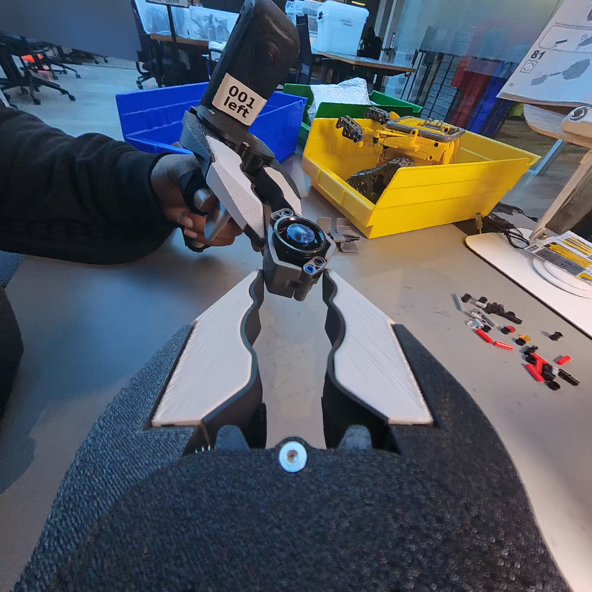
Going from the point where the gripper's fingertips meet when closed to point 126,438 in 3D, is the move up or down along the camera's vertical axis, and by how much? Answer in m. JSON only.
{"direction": "down", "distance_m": 0.048}

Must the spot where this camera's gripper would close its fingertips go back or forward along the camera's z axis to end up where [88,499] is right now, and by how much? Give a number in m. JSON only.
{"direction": "back", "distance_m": 0.104}

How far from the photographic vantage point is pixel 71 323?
21.6 cm

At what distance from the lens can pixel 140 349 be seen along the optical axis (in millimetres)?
207

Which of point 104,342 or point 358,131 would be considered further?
point 358,131

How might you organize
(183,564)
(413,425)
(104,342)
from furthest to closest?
(104,342) > (413,425) > (183,564)

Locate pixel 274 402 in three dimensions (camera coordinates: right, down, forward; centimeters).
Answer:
(-1.6, 8.0, 18.8)

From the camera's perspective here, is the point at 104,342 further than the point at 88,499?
Yes

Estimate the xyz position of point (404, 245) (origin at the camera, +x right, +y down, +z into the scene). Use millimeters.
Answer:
(156, -72, 357)

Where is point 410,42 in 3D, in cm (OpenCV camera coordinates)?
(199.5, -442.4, 433.9)

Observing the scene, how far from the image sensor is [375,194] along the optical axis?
41.9 centimetres

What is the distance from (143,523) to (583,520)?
0.257 meters

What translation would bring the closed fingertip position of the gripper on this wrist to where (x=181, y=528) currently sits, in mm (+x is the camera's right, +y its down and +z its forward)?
(-19, 54, -111)

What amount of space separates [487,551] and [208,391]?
2.52 inches

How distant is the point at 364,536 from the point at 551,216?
48.3 cm

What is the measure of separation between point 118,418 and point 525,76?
49.3cm

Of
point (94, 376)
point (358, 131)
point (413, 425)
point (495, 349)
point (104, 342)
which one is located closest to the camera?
point (413, 425)

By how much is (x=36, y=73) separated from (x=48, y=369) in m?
5.605

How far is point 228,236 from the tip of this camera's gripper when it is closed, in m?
0.125

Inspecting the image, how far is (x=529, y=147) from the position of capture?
3605 millimetres

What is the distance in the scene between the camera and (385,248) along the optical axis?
1.142 ft

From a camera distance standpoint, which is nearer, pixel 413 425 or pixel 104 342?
pixel 413 425

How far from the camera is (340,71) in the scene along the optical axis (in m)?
3.119

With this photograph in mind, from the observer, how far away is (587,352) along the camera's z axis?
0.252m

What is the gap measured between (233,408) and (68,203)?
31.3cm

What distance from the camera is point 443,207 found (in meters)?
0.371

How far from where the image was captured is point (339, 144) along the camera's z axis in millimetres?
440
